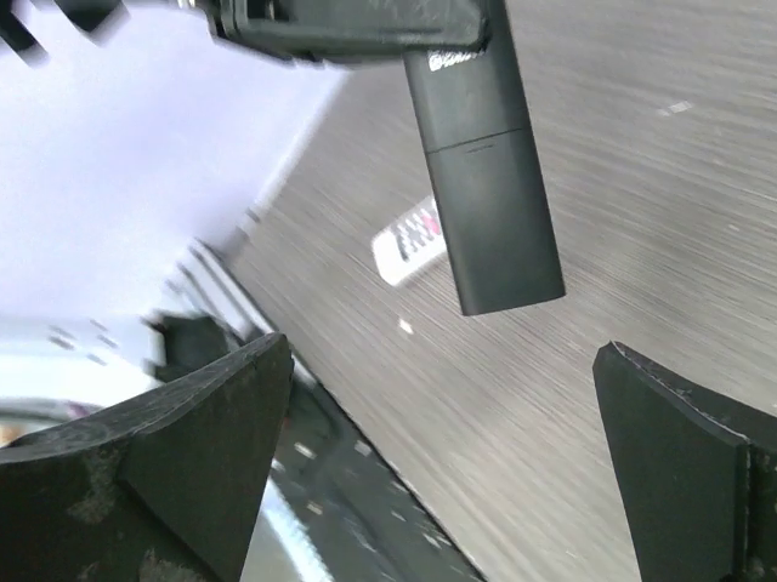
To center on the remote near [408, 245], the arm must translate left.
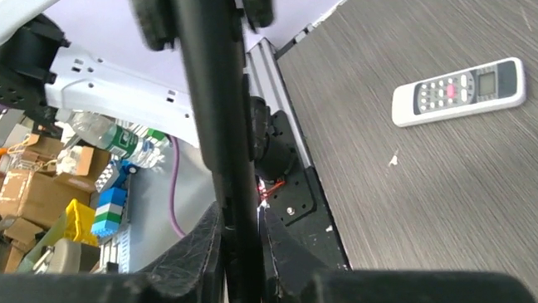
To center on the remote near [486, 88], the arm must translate right.
